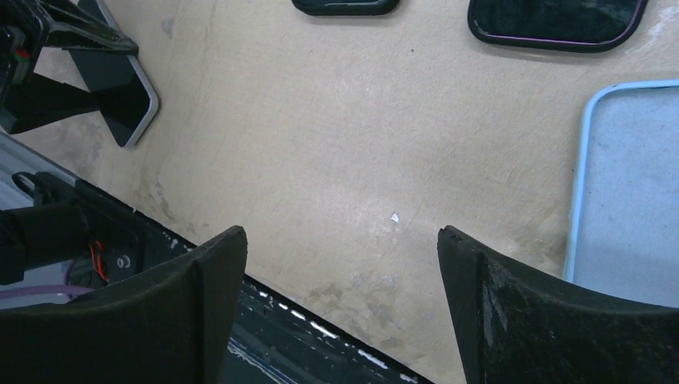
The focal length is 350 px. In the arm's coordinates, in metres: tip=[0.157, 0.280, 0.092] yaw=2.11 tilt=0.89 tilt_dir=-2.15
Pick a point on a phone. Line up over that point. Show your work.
Phone: at (573, 26)
Spot straight below the gripper: (405, 207)
Offset right in the picture ≈ 0.084 m
Offset up in the picture ≈ 0.094 m
Picture right, in the arm's axes = (cos(yaw), sin(yaw)) = (cos(2.11), sin(2.11)) = (-0.513, 0.858)
Picture up, in the arm's axes = (-sin(yaw), cos(yaw)) = (-0.858, -0.513)
Move = offset right × picture right + offset up × picture up = 0.084 × (-0.513, 0.858) + 0.094 × (-0.858, -0.513) = (-0.124, 0.024) m
Target = tip + move = (0.157, 0.280) + (-0.124, 0.024) = (0.033, 0.304) m
Length of the move = √((-0.124)² + 0.024²) = 0.126 m
Lined up to begin with (within 0.02 m)? 0.126 ≥ 0.02, so no
